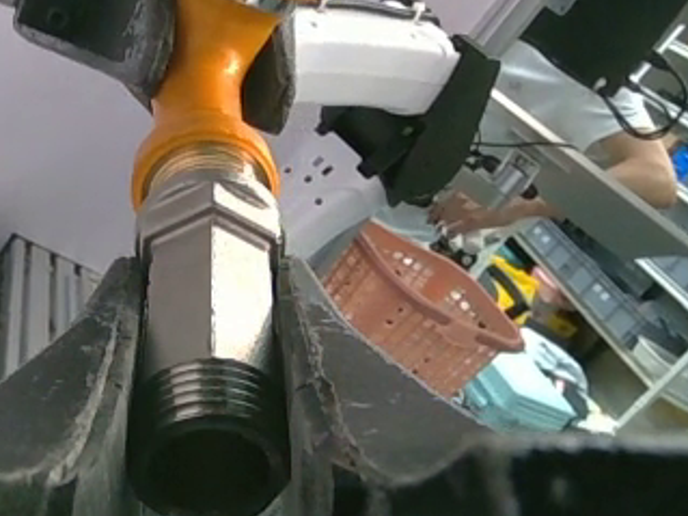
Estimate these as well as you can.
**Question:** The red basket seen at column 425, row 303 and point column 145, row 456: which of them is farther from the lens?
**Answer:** red basket seen at column 425, row 303

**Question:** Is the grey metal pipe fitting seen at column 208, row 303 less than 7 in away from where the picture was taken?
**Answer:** yep

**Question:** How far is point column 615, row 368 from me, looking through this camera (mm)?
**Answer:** 4000

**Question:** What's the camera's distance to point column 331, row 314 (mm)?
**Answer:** 117

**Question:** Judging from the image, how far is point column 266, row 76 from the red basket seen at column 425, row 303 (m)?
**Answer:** 0.801

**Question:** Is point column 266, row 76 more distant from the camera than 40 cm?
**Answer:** nope

